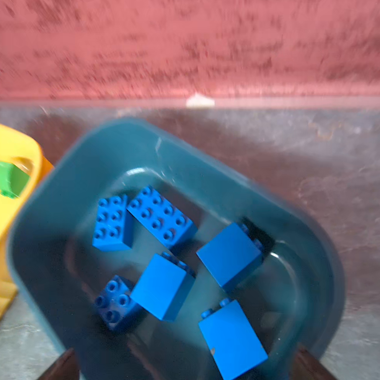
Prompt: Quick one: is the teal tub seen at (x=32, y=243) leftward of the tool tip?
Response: yes

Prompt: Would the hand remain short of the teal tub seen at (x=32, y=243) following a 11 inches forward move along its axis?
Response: no

